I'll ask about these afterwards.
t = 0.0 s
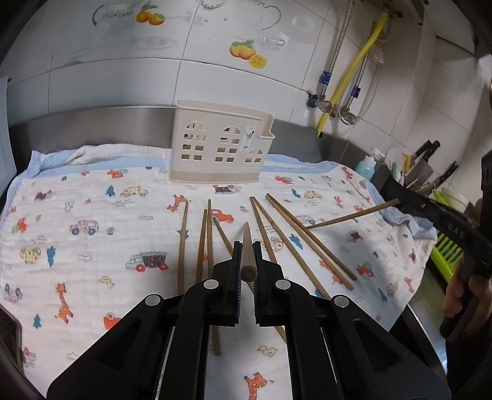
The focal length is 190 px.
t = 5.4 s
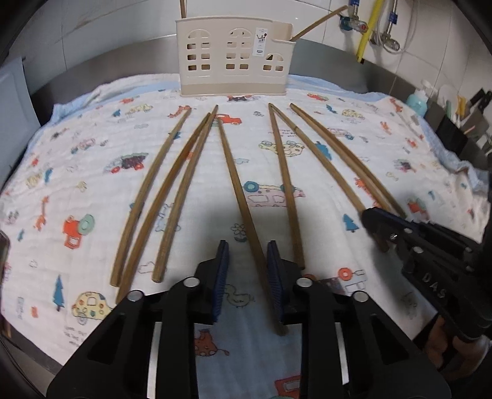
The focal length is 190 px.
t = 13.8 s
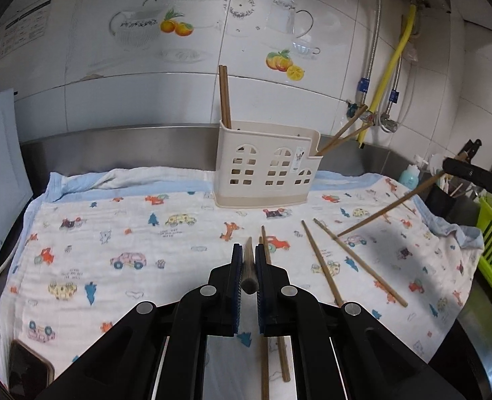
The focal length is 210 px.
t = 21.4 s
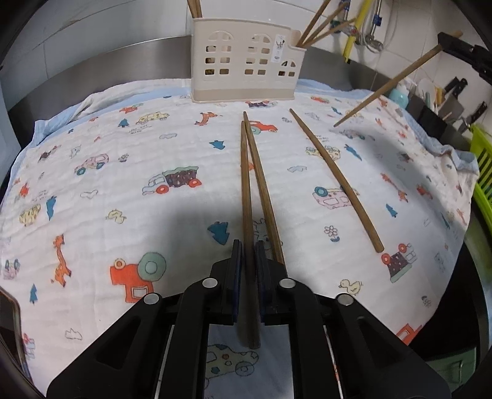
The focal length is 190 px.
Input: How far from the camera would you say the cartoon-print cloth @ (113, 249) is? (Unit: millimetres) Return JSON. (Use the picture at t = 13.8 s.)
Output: {"result_mm": 243}
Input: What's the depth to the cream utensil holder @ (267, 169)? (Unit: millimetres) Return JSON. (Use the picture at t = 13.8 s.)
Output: {"result_mm": 342}
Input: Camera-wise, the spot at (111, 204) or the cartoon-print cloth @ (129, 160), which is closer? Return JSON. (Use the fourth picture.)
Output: {"result": "spot at (111, 204)"}
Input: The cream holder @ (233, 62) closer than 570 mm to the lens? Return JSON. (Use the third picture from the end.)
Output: {"result": true}
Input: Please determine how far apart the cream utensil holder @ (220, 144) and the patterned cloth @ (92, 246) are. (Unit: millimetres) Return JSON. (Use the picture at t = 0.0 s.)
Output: {"result_mm": 260}
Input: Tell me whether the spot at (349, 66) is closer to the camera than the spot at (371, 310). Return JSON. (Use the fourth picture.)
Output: {"result": false}
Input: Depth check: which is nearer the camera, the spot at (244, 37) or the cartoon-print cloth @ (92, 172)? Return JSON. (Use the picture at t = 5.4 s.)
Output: {"result": "cartoon-print cloth @ (92, 172)"}
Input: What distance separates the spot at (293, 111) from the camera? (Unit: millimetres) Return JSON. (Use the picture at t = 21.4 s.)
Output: {"result_mm": 268}
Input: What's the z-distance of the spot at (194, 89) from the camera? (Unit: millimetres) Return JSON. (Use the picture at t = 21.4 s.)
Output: {"result_mm": 256}
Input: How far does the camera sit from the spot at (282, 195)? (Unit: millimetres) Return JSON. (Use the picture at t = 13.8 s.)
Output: {"result_mm": 385}
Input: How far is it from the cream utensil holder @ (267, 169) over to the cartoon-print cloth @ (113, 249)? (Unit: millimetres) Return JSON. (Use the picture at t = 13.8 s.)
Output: {"result_mm": 273}
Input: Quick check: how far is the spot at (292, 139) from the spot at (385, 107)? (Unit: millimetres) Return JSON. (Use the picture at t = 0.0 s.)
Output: {"result_mm": 398}
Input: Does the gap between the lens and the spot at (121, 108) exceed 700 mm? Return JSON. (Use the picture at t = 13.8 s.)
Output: {"result": false}
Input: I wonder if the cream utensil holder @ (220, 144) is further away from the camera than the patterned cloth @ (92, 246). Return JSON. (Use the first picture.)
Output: {"result": true}
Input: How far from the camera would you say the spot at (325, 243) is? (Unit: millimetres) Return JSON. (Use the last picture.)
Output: {"result_mm": 137}
